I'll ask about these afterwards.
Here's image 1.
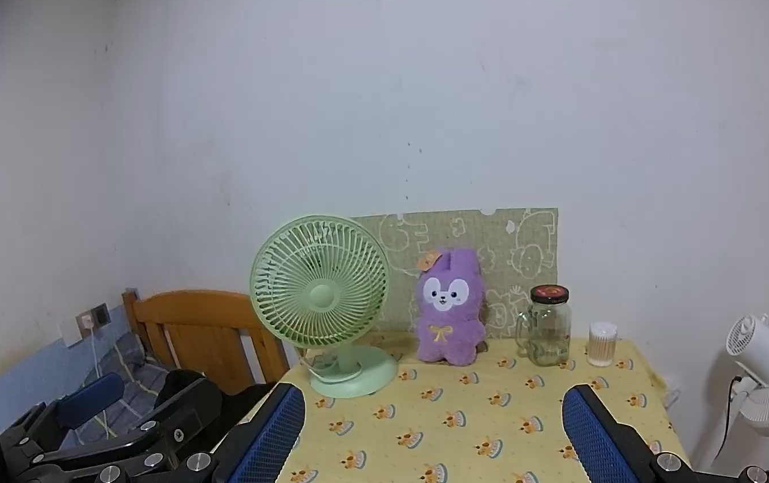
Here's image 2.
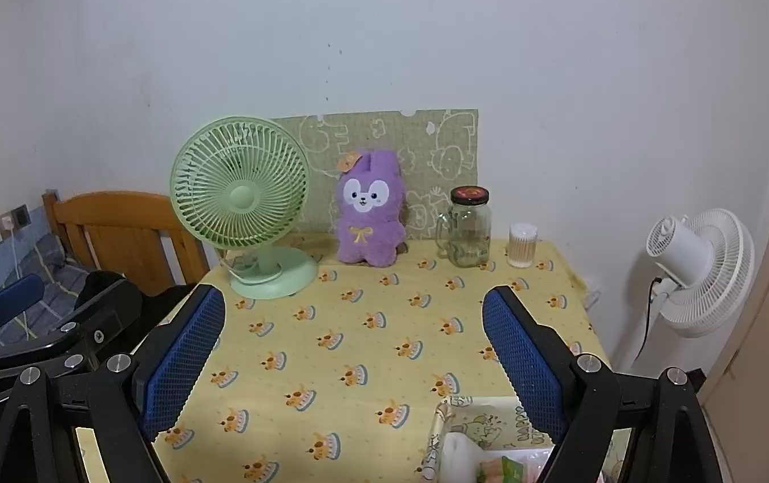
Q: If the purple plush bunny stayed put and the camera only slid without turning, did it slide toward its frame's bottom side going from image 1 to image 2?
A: Yes.
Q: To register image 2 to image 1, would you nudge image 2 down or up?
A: Down.
